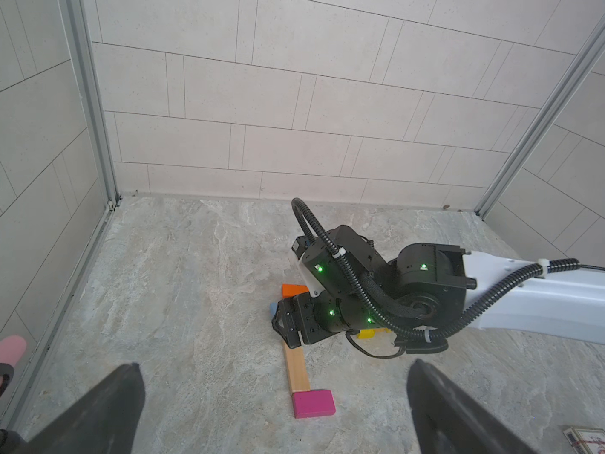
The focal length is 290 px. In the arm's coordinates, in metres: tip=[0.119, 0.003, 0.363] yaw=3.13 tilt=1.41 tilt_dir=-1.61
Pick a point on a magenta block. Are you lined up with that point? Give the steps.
Magenta block: pixel (315, 402)
Spot straight below the gripper: below the image
Error right in the image ≈ 0.113 m
Error up in the image ≈ 0.136 m
Image right, in the arm's axes = (cos(yaw), sin(yaw)) = (cos(3.13), sin(3.13)) = (-1.000, 0.012)
Image up, in the arm's axes = (-sin(yaw), cos(yaw)) = (-0.012, -1.000)
Move = error right × image right + error up × image up = 0.113 × (-1.000, 0.012) + 0.136 × (-0.012, -1.000) = (-0.115, -0.135) m
Target = tip + move = (0.119, 0.003) + (-0.115, -0.135) = (0.004, -0.132) m
Length of the move = √((-0.115)² + (-0.135)²) = 0.177 m
Lined up (within 0.02 m)? 0.177 ≥ 0.02, so no
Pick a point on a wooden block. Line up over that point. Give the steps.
Wooden block: pixel (295, 361)
Spot straight below the gripper: below the image
Error right in the image ≈ 0.087 m
Error up in the image ≈ 0.190 m
Image right, in the arm's axes = (cos(yaw), sin(yaw)) = (cos(3.13), sin(3.13)) = (-1.000, 0.012)
Image up, in the arm's axes = (-sin(yaw), cos(yaw)) = (-0.012, -1.000)
Move = error right × image right + error up × image up = 0.087 × (-1.000, 0.012) + 0.190 × (-0.012, -1.000) = (-0.089, -0.189) m
Target = tip + move = (0.119, 0.003) + (-0.089, -0.189) = (0.030, -0.186) m
Length of the move = √((-0.089)² + (-0.189)²) = 0.209 m
Lined up already (within 0.02 m)? 0.209 ≥ 0.02, so no
